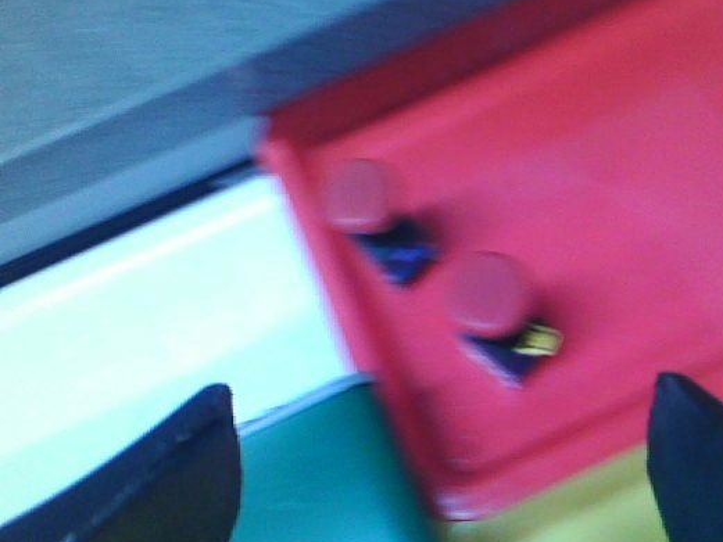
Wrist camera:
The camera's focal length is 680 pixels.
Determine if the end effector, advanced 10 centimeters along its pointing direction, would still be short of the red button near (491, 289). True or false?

true

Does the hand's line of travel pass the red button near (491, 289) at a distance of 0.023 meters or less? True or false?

false

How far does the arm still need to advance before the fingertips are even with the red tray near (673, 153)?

10.9 inches

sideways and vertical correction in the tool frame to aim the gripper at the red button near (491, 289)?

right 0.7 inches, down 1.8 inches

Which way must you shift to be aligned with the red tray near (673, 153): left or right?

right

